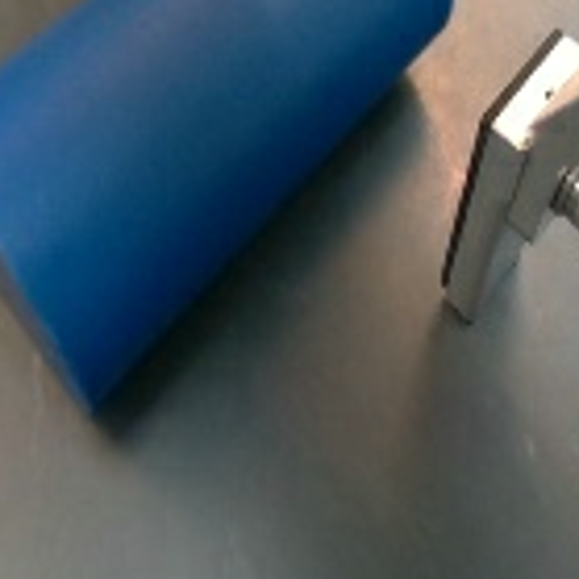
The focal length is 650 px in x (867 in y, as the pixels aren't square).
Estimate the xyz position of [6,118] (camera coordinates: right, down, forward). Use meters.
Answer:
(-0.050, -0.023, 0.113)

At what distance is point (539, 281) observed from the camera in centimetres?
13.3

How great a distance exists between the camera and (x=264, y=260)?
0.136 meters

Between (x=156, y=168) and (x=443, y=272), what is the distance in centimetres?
5.7

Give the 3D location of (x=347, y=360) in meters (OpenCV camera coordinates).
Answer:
(0.011, 0.010, 0.126)

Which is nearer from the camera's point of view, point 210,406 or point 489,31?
point 210,406

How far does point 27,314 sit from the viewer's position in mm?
116

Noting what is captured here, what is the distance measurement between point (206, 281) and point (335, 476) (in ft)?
0.115

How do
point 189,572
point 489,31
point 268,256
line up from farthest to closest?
point 489,31 > point 268,256 > point 189,572

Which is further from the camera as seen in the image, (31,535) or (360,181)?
(360,181)

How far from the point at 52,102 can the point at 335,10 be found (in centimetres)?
5.4

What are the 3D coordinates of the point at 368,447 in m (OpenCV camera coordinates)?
(0.014, 0.021, 0.118)

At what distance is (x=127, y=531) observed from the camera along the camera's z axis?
0.370 ft

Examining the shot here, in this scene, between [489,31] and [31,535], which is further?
[489,31]

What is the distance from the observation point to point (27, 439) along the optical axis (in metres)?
0.120

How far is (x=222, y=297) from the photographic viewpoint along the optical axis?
0.132 m

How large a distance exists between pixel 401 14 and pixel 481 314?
0.165 feet

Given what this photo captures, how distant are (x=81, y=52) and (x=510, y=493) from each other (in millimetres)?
98

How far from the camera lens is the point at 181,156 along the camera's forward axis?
4.58 inches

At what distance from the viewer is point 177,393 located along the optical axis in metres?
0.123

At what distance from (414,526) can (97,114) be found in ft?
0.253

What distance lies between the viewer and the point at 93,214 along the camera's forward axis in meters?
0.111

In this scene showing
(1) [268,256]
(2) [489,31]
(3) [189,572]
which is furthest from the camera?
(2) [489,31]
